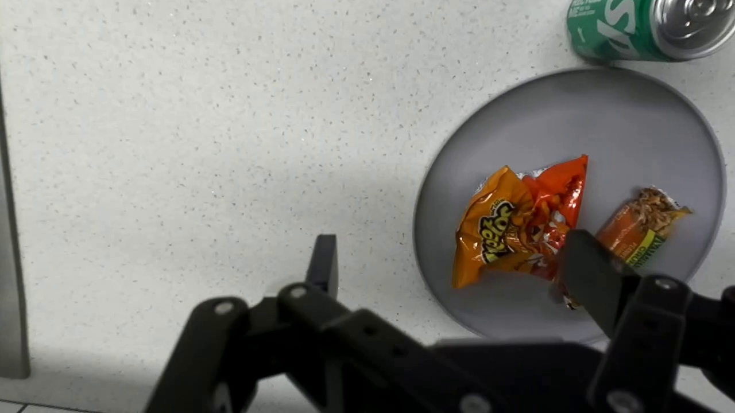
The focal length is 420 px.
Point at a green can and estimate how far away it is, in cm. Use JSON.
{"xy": [614, 28], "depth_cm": 26.3}
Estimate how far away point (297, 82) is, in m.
0.333
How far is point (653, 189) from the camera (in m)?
0.361
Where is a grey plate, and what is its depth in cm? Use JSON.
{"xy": [620, 115], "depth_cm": 34.0}
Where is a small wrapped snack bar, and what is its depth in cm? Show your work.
Position in the image: (631, 235)
Endpoints: (622, 205), (663, 242)
Span in the image = √((663 - 622)² + (242 - 205)²) = 55 px
Real span ≈ 4.6 cm
Depth = focal length × real span / span in the image = 420 × 4.6 / 55 = 35.1 cm
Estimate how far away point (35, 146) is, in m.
0.353
